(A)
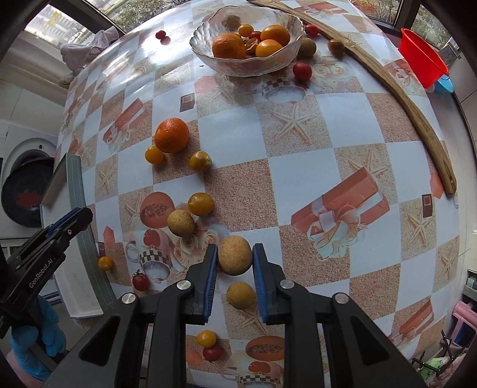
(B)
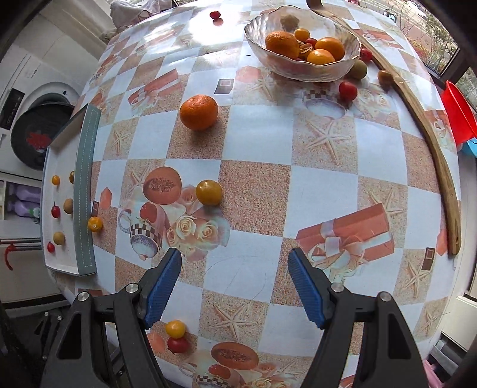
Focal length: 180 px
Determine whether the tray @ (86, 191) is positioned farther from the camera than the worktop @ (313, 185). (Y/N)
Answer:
Y
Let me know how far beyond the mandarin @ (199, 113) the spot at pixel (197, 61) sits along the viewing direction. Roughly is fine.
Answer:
46 mm
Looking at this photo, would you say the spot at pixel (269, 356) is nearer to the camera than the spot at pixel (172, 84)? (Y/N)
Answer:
Y
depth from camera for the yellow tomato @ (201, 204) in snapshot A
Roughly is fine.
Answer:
165 mm
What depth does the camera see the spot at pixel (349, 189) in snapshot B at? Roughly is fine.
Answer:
142 mm
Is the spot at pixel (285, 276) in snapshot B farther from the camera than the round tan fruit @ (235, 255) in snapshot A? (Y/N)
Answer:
Y
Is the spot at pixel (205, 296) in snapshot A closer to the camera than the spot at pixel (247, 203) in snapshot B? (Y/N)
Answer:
Y
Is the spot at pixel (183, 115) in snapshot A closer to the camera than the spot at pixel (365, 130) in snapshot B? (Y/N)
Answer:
N
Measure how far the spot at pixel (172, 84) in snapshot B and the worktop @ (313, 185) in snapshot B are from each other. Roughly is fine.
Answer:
220 mm
